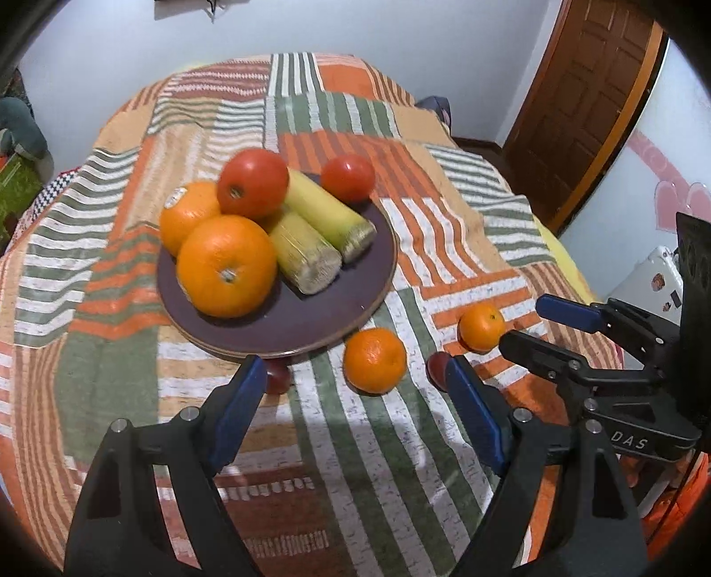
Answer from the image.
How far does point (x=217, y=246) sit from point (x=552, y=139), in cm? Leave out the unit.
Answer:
212.3
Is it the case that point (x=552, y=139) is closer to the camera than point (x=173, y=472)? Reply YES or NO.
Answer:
NO
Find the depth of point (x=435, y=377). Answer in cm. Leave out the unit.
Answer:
15.6
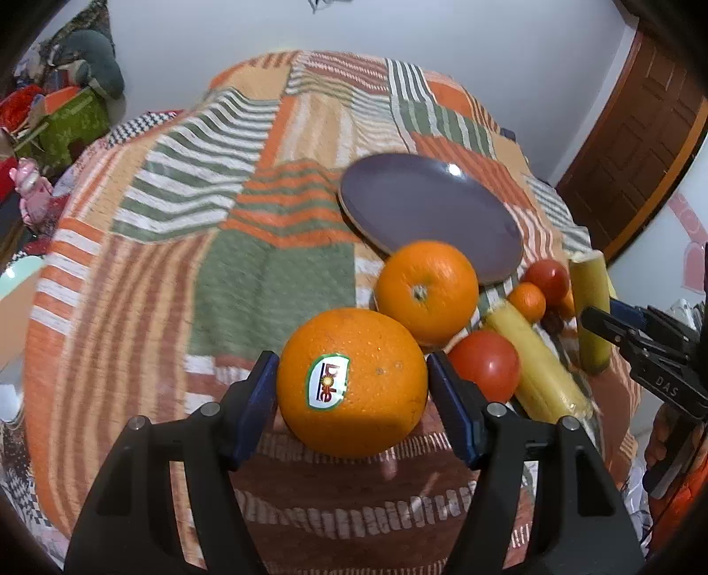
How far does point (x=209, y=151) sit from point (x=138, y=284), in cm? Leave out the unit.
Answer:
17.4
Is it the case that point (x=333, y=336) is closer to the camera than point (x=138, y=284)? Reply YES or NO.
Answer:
YES
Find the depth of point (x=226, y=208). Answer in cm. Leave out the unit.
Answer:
20.6
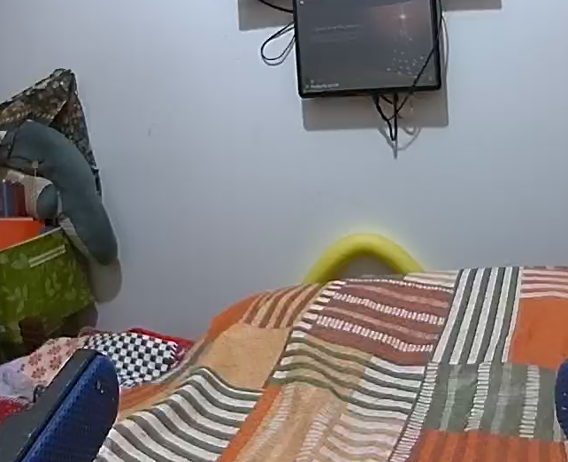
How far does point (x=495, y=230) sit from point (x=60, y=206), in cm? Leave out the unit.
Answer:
135.2
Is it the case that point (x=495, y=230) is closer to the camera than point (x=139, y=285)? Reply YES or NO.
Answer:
YES
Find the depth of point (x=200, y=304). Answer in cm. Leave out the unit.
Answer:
181.0
